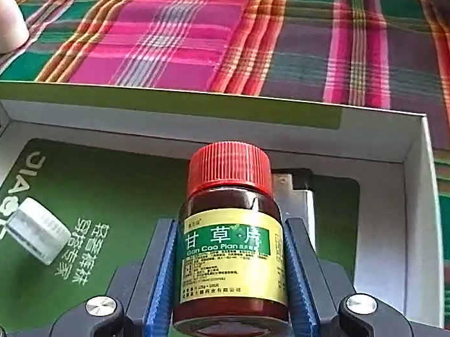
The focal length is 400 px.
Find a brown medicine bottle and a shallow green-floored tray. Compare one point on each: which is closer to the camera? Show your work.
Brown medicine bottle: pixel (229, 284), depth ≈ 9.2 cm
Shallow green-floored tray: pixel (108, 197), depth ≈ 18.8 cm
Comparison: 9.2 < 18.8
Answer: brown medicine bottle
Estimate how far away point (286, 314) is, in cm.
9.3
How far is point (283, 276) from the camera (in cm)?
9.8
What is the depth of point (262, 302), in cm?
9.0
